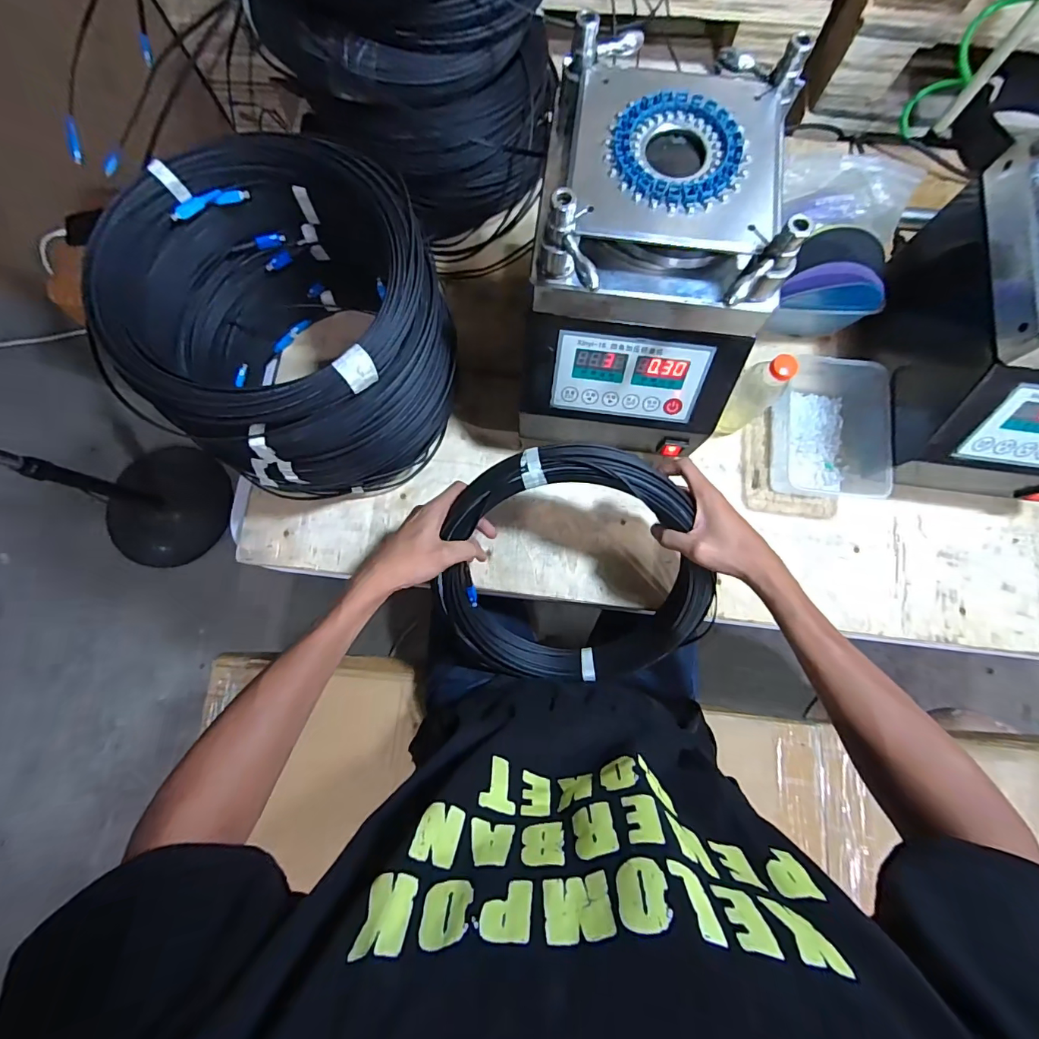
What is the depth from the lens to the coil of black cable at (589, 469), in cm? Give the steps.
Opposite edges: (434, 579), (716, 579)
Real size across the line of sight ≈ 32.3 cm
Apparent size = 716 - 434 = 282 px
Focal length ≈ 450 px
Distance = focal length · real size / apparent size = 450 · 32.3 / 282 = 51.5 cm
